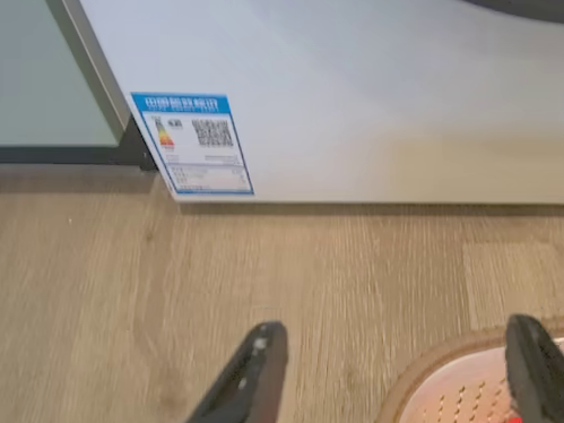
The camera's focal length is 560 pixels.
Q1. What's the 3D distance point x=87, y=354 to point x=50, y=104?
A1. 19.4 cm

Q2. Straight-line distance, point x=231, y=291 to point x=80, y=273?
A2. 13.4 cm

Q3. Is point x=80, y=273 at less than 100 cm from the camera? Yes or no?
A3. yes

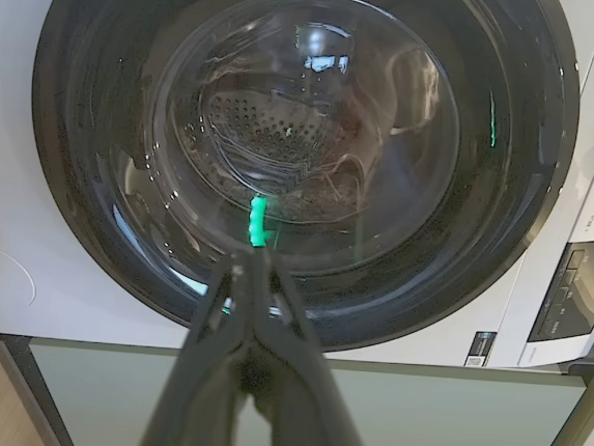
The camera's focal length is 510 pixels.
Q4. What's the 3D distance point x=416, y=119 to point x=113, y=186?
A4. 29.5 cm

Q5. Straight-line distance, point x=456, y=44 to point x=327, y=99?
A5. 12.4 cm

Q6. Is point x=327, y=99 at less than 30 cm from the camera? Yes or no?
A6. no

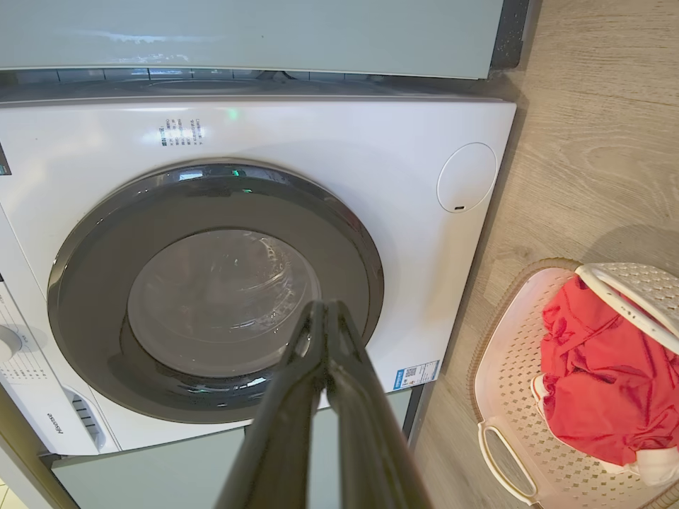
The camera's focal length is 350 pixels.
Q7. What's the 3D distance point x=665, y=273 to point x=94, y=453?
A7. 91.2 cm

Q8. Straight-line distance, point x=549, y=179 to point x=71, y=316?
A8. 70.4 cm

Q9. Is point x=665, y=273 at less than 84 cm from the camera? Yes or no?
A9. yes

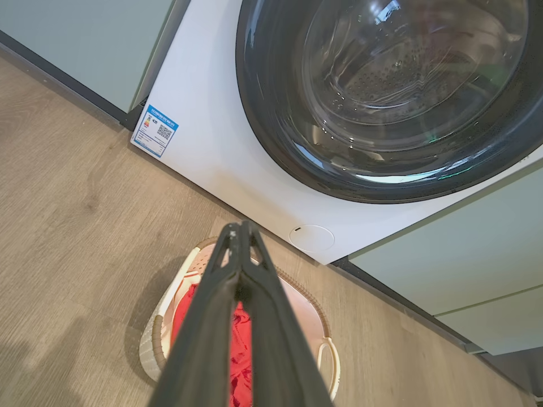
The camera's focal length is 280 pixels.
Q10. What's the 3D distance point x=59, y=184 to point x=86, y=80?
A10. 21.5 cm

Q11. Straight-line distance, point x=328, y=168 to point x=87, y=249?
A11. 45.2 cm

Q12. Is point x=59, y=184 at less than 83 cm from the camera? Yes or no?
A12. yes

